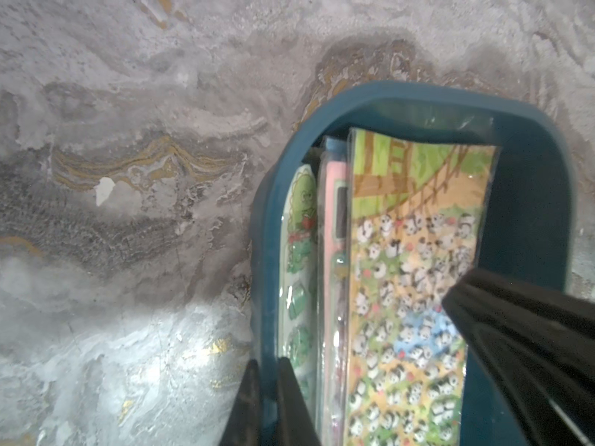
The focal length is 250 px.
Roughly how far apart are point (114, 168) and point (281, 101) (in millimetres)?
92

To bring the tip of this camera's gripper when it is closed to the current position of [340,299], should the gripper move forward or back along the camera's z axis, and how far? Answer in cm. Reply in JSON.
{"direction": "forward", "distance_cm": 2.1}

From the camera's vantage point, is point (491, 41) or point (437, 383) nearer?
point (437, 383)

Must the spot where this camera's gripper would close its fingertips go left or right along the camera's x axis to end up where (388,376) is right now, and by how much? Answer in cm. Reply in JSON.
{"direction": "right", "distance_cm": 5.7}

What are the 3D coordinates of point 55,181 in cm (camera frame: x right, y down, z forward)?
(-10.6, -1.7, 9.8)

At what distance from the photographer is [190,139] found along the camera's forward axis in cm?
12.1

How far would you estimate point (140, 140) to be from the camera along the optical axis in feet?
0.366

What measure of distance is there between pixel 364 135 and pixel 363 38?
0.277 ft

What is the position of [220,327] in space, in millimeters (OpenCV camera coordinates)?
(-44, 55, 135)

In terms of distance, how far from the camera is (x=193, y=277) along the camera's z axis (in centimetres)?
12.7

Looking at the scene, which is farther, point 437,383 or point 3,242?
point 437,383

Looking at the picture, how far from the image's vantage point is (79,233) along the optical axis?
0.103 m

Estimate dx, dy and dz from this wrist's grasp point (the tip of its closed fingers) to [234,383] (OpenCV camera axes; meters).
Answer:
(-0.026, 0.035, 0.047)

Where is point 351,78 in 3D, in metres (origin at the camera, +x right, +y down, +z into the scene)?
(0.031, -0.082, 0.159)

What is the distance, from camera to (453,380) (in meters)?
0.157

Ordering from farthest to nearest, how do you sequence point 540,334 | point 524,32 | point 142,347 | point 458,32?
point 524,32 > point 458,32 > point 142,347 > point 540,334

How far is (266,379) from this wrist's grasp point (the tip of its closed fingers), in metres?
0.013

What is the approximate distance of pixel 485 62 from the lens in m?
0.208

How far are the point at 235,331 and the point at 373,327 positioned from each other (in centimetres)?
7.4

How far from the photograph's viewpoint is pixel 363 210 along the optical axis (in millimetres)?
116

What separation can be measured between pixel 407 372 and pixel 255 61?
17.5 centimetres

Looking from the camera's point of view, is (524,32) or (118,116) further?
(524,32)

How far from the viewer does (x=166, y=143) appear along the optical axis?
4.59 inches

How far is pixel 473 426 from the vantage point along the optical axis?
6.58 inches

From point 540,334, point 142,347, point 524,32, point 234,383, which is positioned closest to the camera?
point 540,334

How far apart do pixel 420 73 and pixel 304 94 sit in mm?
90

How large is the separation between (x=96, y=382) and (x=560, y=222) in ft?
0.777
